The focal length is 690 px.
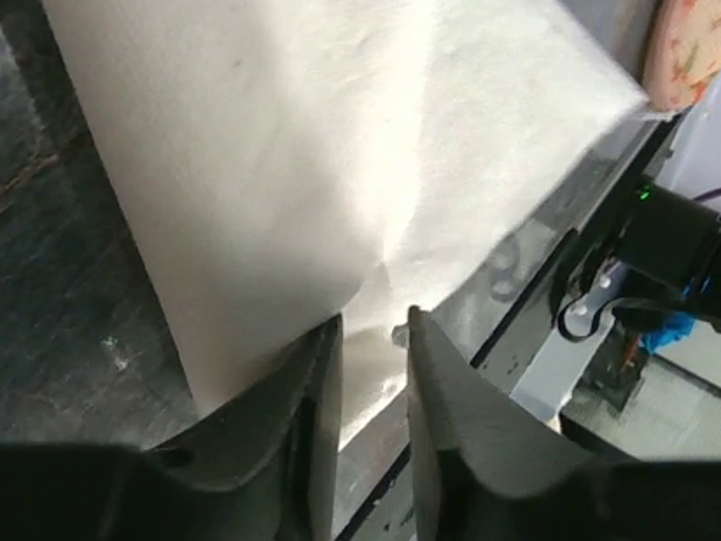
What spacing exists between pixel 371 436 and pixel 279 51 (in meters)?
0.195

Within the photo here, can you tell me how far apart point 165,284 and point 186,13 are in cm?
4.5

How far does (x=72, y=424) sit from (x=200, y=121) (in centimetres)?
5.7

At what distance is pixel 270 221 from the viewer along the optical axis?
0.376 ft

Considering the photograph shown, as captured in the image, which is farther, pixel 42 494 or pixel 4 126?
pixel 4 126

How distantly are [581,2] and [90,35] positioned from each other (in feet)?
0.635

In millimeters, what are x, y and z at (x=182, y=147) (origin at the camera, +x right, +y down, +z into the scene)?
(-25, -17, 98)

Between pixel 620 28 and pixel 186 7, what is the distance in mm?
249

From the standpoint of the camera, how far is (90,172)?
94 millimetres

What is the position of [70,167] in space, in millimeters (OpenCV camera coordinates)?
(-39, -14, 92)

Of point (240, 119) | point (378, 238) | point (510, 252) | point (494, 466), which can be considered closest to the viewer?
point (494, 466)

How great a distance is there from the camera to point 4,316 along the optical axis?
9.5 cm

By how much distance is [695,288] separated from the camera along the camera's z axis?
0.459 metres

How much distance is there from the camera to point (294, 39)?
105 millimetres

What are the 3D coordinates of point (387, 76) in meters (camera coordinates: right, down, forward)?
(0.005, -0.035, 0.122)

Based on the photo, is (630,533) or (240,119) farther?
(240,119)

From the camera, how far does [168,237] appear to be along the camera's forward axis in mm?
106

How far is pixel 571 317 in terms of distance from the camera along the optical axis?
465 mm

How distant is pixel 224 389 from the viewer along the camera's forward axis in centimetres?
13.0

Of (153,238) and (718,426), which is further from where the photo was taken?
(718,426)

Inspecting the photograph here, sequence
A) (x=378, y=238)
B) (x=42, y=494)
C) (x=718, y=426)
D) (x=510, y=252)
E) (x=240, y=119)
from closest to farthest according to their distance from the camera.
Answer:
(x=42, y=494) < (x=240, y=119) < (x=378, y=238) < (x=510, y=252) < (x=718, y=426)

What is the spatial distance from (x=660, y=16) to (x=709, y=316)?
0.703 feet

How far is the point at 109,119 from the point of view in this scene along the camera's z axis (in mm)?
90
